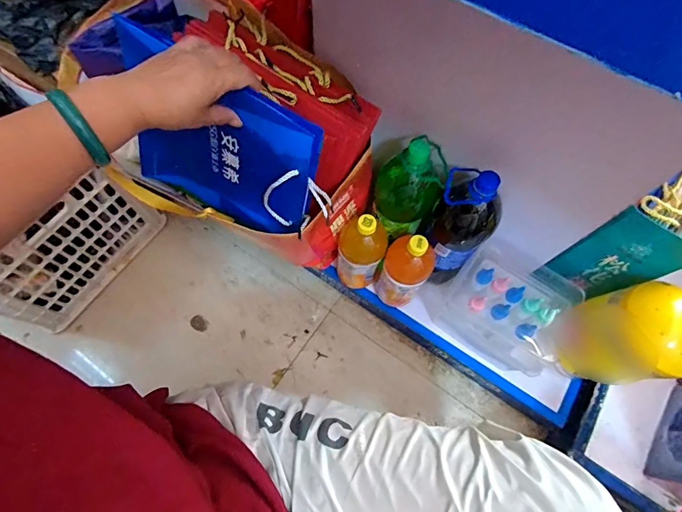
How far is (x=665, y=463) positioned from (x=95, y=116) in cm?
94.3

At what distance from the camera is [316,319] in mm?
839

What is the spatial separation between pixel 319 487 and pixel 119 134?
0.380 metres

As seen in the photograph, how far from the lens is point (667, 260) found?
545mm

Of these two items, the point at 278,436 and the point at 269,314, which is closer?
the point at 278,436

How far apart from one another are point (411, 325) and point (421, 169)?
35.7 cm

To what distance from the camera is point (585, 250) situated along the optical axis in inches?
24.58

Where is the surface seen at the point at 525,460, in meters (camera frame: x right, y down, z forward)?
(0.167, 0.185, 0.342)

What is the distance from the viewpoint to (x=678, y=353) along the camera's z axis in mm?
513

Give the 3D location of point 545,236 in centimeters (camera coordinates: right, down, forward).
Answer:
(32.3, -3.1, 59.6)

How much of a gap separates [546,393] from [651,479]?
0.201 meters

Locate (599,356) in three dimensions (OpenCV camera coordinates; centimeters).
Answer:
(40.3, 15.7, 58.8)

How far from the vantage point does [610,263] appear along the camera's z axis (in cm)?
60.9

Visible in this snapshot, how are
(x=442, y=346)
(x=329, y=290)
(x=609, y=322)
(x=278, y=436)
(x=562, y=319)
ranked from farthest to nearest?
(x=329, y=290) → (x=442, y=346) → (x=562, y=319) → (x=609, y=322) → (x=278, y=436)

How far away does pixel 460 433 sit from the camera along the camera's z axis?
0.377 meters

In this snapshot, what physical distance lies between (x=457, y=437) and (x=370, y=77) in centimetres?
51.7

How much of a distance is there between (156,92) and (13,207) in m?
0.160

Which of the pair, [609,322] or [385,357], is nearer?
[609,322]

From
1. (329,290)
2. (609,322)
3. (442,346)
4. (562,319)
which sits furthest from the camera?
(329,290)

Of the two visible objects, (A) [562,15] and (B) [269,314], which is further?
(B) [269,314]

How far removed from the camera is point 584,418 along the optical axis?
0.687 metres

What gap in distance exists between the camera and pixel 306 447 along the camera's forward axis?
0.361 m

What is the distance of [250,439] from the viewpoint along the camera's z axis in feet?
1.222
